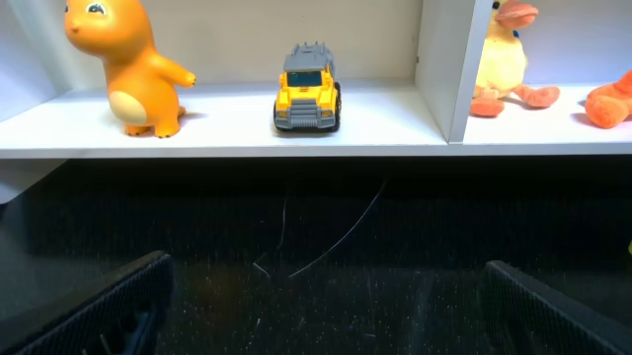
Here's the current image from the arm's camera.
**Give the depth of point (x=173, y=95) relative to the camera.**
Close to 12.8 in.

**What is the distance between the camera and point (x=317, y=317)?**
It's roughly 9.9 in from the lens.

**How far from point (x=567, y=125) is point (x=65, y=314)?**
Approximately 14.8 in.

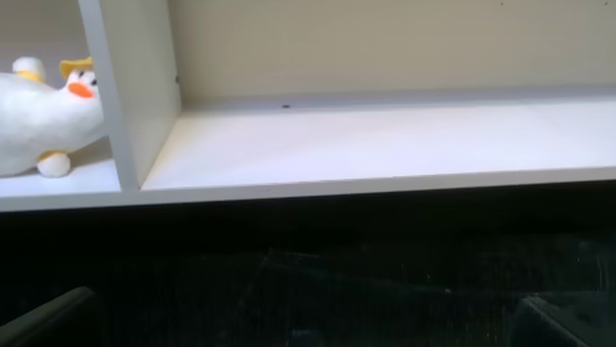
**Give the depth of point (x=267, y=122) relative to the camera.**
Close to 16.4 in.

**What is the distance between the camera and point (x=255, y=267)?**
It's roughly 14.5 in from the lens.

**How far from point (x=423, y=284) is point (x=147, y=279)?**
Approximately 8.9 in.

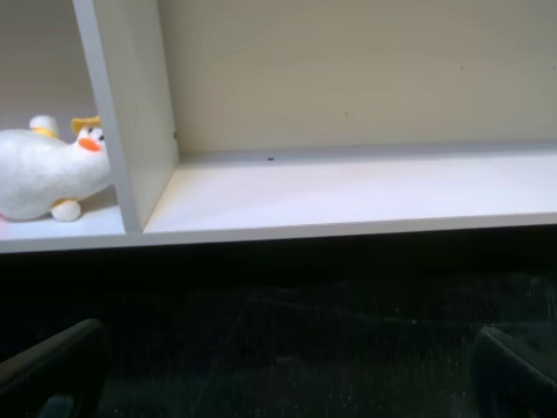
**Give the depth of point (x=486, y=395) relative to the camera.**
Close to 3.4 in.

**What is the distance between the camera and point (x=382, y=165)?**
It's roughly 17.0 in from the lens.

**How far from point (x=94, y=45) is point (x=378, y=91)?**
Approximately 12.7 in.

